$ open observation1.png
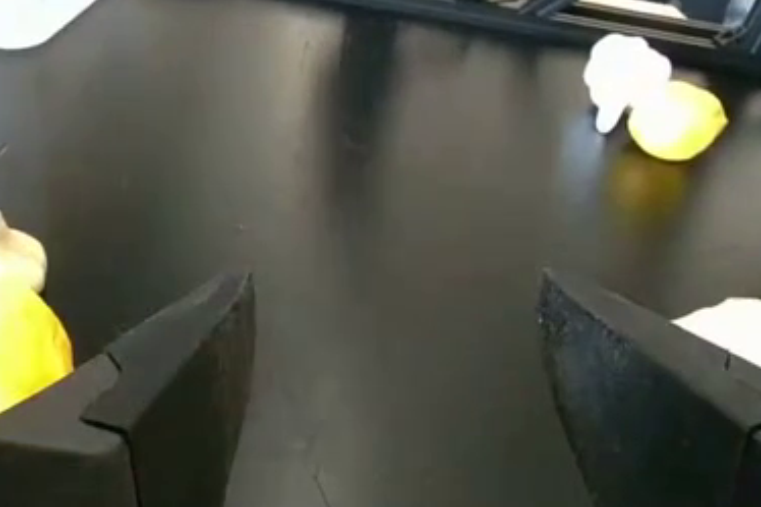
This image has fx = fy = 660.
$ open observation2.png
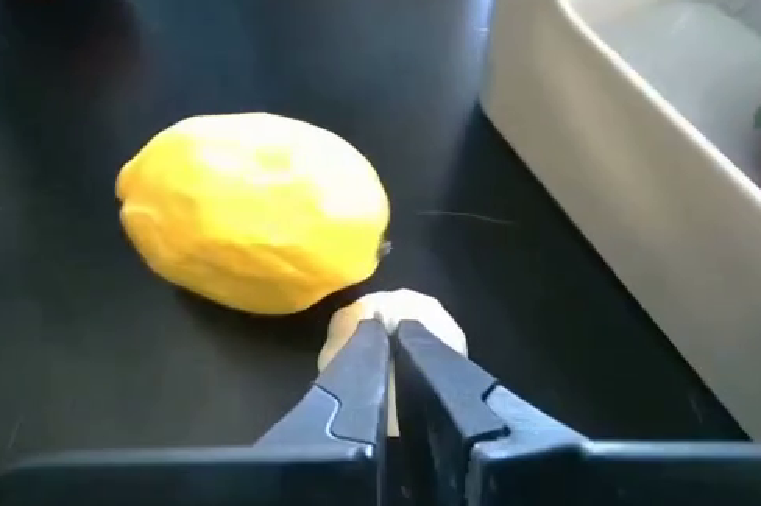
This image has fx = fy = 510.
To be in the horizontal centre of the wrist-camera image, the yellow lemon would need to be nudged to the right.
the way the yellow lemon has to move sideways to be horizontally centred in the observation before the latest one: left.
